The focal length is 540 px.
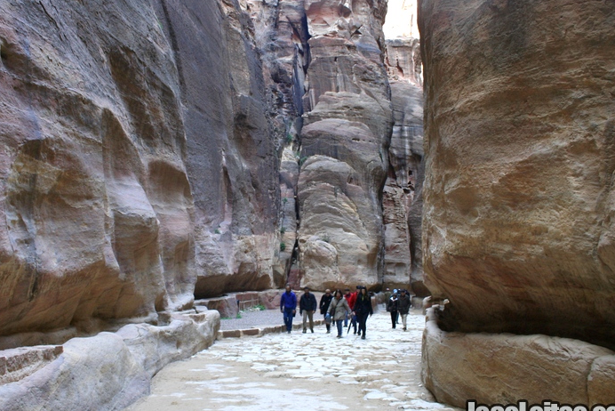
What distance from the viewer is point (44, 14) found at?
5.72m

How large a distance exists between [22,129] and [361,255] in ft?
70.3

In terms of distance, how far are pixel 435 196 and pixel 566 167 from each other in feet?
5.34

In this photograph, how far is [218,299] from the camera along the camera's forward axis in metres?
15.2

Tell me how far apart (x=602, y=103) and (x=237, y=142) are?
1550 cm

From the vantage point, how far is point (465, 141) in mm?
4916

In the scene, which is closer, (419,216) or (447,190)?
(447,190)

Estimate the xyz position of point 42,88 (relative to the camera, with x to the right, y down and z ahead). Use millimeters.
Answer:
(-2698, -1189, 5313)

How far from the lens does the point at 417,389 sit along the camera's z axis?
6.27m

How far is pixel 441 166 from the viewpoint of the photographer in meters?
5.45

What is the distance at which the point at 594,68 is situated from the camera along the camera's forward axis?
13.5 ft

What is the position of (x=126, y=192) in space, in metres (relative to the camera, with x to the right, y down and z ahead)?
(-2.58, -0.18, 7.54)

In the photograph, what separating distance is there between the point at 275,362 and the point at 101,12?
5944mm

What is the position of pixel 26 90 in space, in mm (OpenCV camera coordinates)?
(-2718, -1112, 5040)

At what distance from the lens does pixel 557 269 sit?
13.7 ft

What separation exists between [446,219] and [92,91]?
4555 millimetres

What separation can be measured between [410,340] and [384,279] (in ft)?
65.5

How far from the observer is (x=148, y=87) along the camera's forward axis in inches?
368

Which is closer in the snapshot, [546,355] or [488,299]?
[546,355]

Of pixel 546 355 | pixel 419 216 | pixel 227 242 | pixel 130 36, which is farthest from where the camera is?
pixel 419 216

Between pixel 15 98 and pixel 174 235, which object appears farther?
pixel 174 235

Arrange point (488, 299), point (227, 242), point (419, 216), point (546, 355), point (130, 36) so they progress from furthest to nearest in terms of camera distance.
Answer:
point (419, 216) > point (227, 242) > point (130, 36) > point (488, 299) > point (546, 355)

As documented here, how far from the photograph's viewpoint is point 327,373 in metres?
7.42
